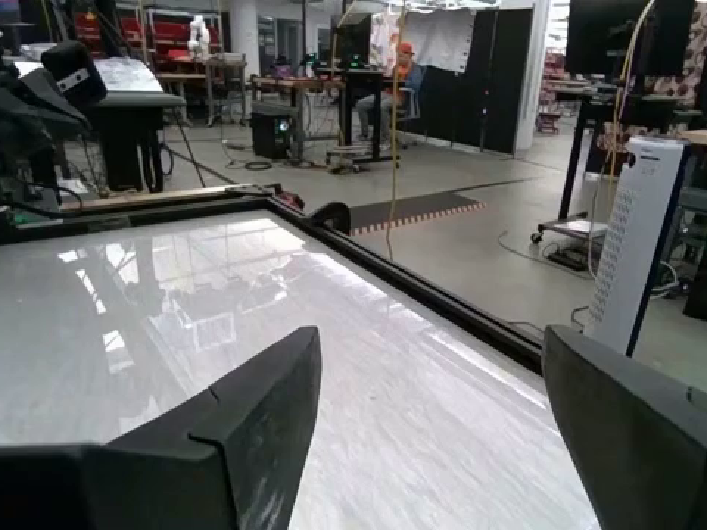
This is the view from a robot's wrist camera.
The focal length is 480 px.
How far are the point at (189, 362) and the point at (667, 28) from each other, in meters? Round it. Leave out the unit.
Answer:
2.94
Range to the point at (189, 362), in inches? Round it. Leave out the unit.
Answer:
15
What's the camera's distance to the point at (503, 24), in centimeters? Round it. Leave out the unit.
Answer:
490
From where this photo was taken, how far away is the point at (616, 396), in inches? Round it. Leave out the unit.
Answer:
3
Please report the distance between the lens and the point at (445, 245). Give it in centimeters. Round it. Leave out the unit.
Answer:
291
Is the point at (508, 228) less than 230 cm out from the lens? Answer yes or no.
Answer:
no
